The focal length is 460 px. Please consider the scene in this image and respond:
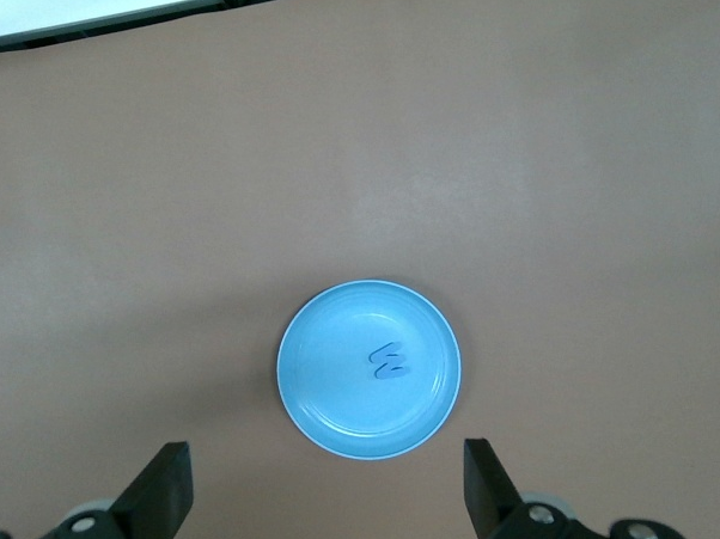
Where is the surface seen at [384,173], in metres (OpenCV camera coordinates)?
(0.027, -0.105, 0.510)

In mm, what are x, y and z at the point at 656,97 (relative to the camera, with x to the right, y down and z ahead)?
(326, -190, 509)

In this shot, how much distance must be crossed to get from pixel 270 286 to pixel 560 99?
37.9cm

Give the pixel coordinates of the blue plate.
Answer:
[309, 408]

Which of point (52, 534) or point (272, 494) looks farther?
point (272, 494)

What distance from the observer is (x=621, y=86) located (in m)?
0.51

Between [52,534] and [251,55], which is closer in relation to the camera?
[52,534]

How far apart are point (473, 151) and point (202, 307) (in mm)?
345

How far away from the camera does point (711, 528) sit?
532mm

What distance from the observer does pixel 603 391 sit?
523 mm

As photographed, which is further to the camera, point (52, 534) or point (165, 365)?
point (165, 365)

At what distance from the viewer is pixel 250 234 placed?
511 mm

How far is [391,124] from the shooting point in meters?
0.51

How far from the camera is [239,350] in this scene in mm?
515

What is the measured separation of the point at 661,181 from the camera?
51.3 centimetres

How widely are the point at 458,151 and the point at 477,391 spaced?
0.27 meters

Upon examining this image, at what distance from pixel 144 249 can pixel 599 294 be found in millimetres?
511

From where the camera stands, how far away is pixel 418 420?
507 mm
